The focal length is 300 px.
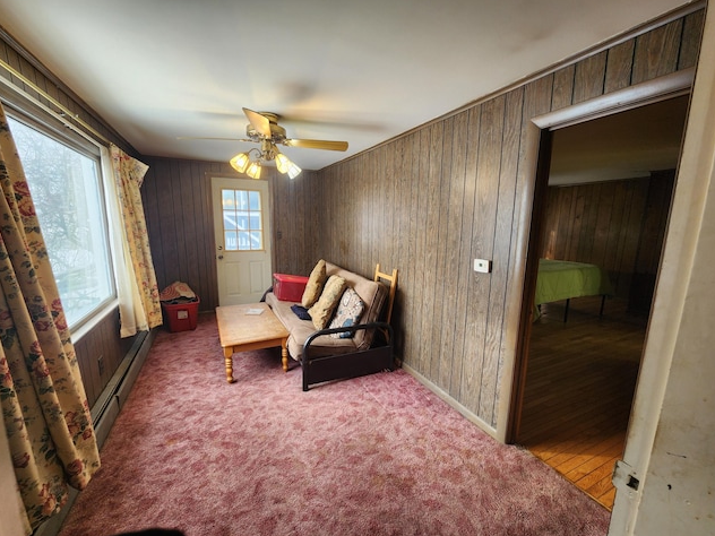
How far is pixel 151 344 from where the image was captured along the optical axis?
11.0 feet

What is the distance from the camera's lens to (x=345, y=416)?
7.25ft

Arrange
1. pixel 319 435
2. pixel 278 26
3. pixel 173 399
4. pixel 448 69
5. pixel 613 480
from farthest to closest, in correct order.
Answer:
pixel 173 399, pixel 319 435, pixel 448 69, pixel 278 26, pixel 613 480

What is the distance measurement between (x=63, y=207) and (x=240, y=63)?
158 cm

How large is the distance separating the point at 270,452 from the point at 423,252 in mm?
1806

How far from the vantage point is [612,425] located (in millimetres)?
2138

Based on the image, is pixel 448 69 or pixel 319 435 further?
pixel 319 435

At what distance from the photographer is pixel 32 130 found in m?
1.71

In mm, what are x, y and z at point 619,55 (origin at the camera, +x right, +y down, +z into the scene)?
(1153, -933, 1337)

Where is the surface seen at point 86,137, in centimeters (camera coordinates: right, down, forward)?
(-194, -94, 220)

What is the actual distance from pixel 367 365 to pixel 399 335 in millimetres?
458

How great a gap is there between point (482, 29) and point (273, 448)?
8.06ft

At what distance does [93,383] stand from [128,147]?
2.63 metres

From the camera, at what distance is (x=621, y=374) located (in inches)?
112

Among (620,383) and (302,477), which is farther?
(620,383)

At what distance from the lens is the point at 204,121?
2516 millimetres

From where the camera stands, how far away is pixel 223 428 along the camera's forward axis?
2.08m

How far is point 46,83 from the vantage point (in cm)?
175

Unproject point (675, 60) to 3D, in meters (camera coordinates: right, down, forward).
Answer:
(1.24, -0.81, 1.18)

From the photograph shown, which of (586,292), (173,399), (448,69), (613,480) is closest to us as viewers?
(613,480)

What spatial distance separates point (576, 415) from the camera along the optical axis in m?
2.26

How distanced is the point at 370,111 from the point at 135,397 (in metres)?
2.85

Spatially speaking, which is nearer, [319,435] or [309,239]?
[319,435]
